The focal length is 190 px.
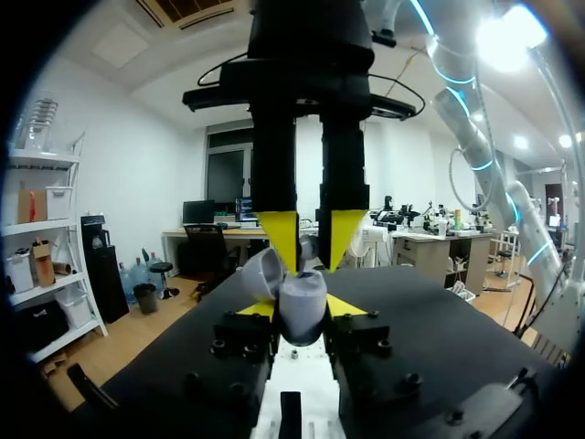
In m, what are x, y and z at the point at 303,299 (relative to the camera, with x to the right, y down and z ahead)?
(0.001, 0.036, 0.087)

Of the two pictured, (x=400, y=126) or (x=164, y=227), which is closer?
(x=164, y=227)

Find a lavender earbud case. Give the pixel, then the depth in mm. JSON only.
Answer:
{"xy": [301, 306], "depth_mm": 87}

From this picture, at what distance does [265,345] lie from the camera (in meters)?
0.068

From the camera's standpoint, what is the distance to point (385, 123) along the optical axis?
2.646 m

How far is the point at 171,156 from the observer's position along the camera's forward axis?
2339 millimetres

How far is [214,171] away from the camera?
3131mm

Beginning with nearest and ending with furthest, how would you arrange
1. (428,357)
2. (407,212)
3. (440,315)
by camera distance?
(428,357)
(440,315)
(407,212)

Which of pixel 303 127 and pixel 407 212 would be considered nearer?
pixel 407 212

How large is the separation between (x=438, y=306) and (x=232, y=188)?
3.265 m

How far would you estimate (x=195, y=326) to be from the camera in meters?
0.303

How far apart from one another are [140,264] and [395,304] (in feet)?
8.032

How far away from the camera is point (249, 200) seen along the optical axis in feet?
8.331

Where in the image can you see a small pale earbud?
(306,248)

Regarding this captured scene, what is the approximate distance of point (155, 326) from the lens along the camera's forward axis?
46.13 inches

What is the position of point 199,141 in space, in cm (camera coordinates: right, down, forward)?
(-188.0, -152.5, 298.1)

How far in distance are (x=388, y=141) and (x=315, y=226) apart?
1.851 m

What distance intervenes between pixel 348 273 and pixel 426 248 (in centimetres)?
109.3

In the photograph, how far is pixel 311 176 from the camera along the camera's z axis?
2942 mm
